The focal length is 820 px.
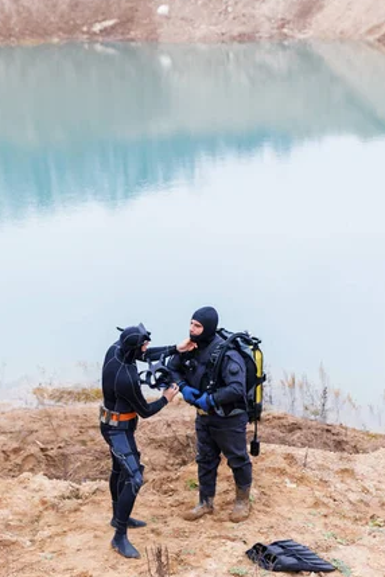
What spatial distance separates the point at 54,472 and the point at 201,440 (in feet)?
7.74

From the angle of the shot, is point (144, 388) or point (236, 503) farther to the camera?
point (144, 388)

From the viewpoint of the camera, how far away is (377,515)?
23.0 ft

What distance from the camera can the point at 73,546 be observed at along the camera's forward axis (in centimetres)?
619

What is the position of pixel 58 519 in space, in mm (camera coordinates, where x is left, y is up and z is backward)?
(1082, -1872, -6724)

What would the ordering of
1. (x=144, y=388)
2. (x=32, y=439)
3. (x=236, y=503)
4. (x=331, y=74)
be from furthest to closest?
1. (x=331, y=74)
2. (x=144, y=388)
3. (x=32, y=439)
4. (x=236, y=503)

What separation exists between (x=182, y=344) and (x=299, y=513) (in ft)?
5.76

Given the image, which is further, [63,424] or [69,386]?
[69,386]

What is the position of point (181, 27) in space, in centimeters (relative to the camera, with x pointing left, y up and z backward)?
(72, 1647, -5136)

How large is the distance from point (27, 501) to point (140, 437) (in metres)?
1.88

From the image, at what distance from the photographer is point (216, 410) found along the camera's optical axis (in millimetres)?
6128

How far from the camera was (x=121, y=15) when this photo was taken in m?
52.6

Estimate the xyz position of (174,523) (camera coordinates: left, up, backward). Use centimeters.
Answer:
(14, -186, -653)

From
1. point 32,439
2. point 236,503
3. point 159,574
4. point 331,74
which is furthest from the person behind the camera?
point 331,74

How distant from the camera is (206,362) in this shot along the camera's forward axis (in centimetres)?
623

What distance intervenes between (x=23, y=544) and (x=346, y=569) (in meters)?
2.40

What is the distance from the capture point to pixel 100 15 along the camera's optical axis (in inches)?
2071

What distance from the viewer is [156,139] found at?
2792 cm

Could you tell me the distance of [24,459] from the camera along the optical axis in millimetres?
8486

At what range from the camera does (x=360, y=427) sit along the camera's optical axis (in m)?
10.4

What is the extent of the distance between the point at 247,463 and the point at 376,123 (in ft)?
78.8

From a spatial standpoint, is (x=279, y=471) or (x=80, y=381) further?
(x=80, y=381)

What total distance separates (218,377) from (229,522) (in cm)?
121
